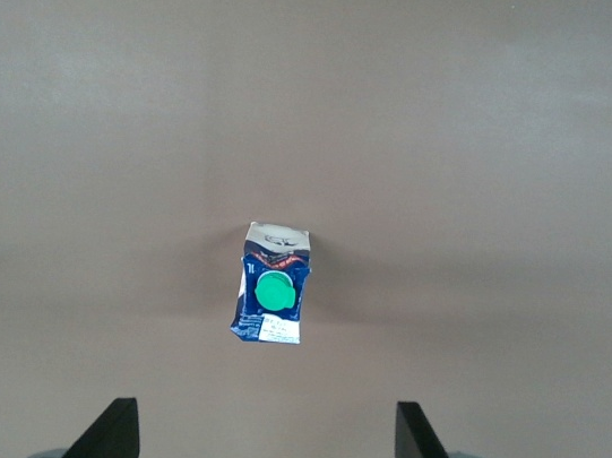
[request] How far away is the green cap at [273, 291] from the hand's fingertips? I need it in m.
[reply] 0.219
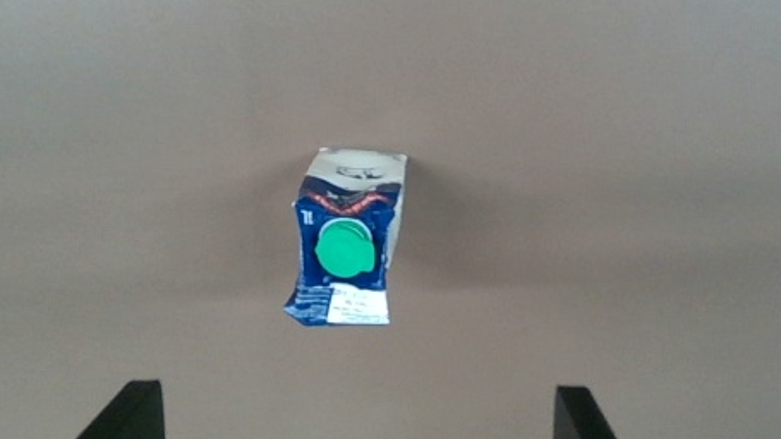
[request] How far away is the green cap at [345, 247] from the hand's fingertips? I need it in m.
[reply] 0.224
